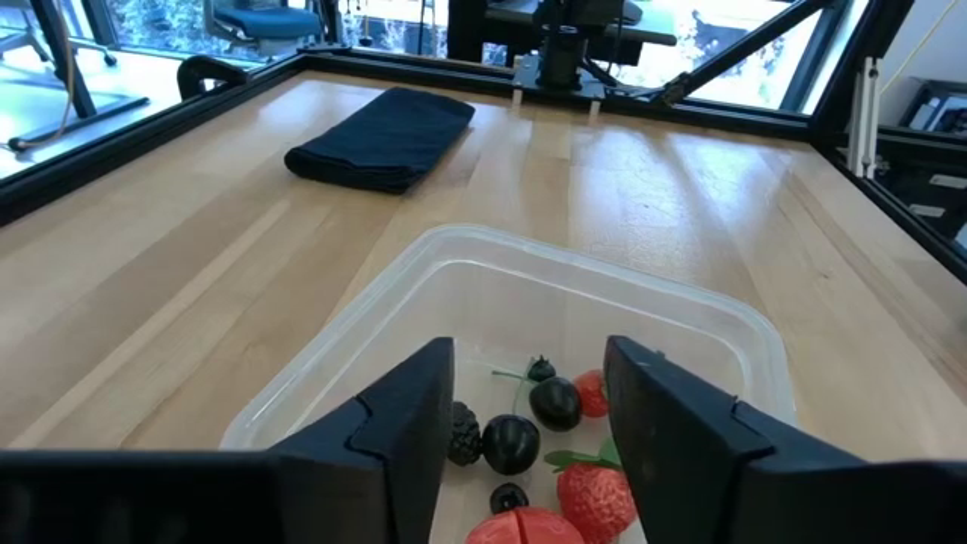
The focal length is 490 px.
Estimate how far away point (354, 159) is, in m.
0.423
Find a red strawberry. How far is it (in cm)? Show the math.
Position in the image: (590, 383)
Opposite edges: (586, 372), (594, 415)
Apparent span = sqrt((594 - 586)^2 + (415 - 372)^2) = 44 px
True span: about 2.2 cm
Depth = focal length * true span / apparent span = 490 * 2.2 / 44 = 24.5 cm
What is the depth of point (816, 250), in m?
0.431
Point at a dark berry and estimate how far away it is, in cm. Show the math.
Position in the image: (464, 435)
Opposite edges: (463, 466), (468, 409)
Apparent span = sqrt((468 - 463)^2 + (466 - 409)^2) = 57 px
True span: about 2.6 cm
Depth = focal length * true span / apparent span = 490 * 2.6 / 57 = 22.4 cm
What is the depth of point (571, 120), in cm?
64.0
